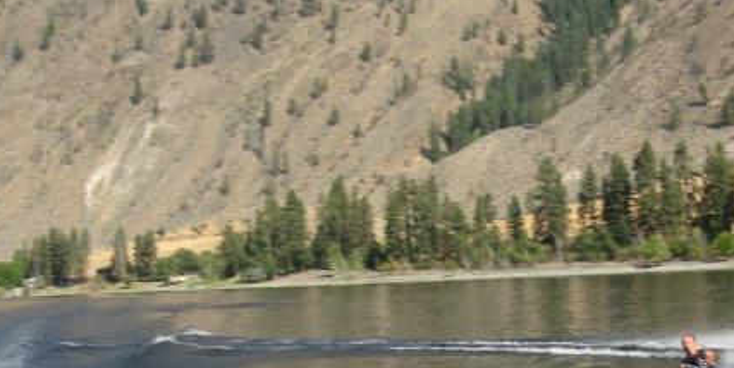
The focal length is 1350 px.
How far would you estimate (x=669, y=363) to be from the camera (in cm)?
4768

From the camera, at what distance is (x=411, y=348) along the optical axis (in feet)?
197

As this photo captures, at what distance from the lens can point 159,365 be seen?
198 feet

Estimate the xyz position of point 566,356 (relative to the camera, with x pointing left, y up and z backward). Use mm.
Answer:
(-7796, -6760, -52409)

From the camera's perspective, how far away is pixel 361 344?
63193 millimetres

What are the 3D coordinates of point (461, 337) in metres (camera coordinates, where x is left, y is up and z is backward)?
(-4.41, -7.17, -62.80)

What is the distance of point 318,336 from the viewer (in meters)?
71.0

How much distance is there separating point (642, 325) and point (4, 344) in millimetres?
37239

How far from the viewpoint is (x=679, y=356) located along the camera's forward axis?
48.4 metres

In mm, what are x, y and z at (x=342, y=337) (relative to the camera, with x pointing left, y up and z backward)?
(1196, -7794, -68651)

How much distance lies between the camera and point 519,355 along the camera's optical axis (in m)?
54.1

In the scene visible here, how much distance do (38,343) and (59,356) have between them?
1071 centimetres

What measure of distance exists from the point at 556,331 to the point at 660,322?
5344 millimetres

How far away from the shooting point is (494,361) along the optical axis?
5270cm

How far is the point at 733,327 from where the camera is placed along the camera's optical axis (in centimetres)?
5800
